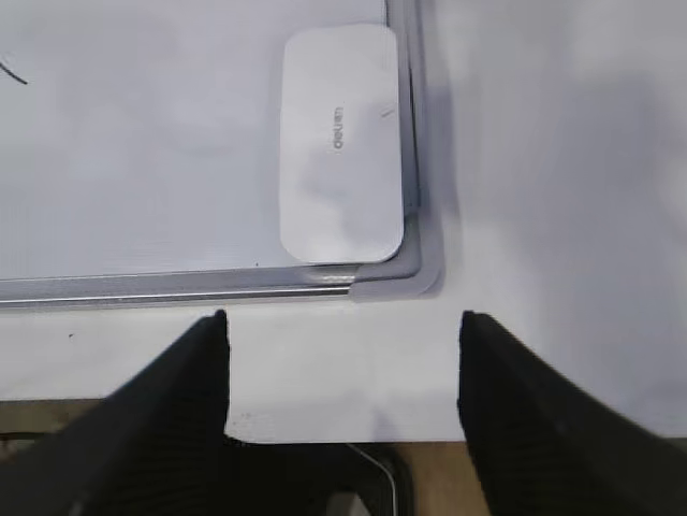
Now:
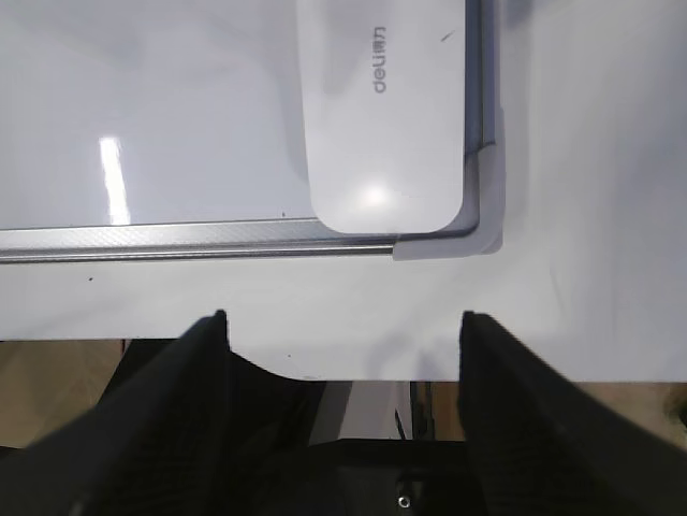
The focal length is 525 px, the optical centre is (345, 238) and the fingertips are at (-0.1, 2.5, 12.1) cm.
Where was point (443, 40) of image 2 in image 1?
[384, 116]
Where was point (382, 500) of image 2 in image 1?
out of view
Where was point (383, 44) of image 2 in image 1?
[341, 117]
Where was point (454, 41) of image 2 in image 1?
[392, 119]
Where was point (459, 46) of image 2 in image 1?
[396, 124]
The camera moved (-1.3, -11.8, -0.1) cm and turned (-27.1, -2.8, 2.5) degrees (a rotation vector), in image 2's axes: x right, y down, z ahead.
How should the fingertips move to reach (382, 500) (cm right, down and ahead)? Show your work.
Match in image 1: out of view, so can't triangulate
Depth ≈ 29.4 cm
Right of the camera ≈ 2.0 cm
Down from the camera ≈ 14.5 cm
From the fingertips = (right, down, depth) − fingertips = (2.0, 14.5, 29.4) − (-0.1, 2.5, 12.1) = (2.1, 12.0, 17.3) cm
Between the fingers? no
